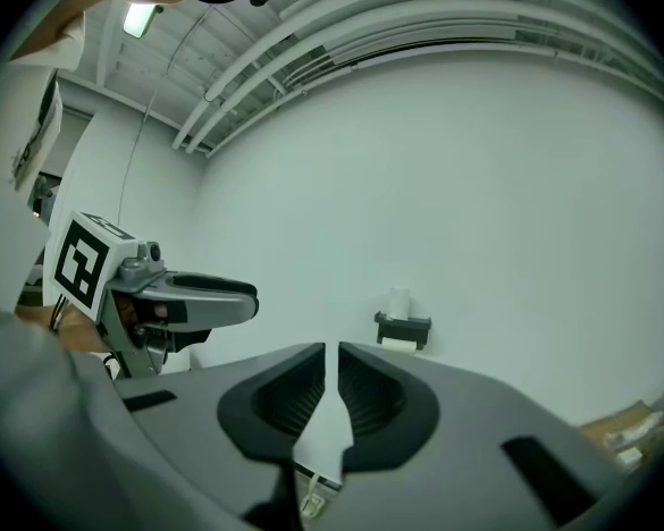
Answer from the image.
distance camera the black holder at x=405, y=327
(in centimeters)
45.5cm

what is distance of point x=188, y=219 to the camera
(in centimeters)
156.3cm

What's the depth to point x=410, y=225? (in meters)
0.550m

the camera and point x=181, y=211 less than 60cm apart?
Nope

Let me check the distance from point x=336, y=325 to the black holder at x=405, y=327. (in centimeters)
27.3cm

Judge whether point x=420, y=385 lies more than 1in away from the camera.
Yep

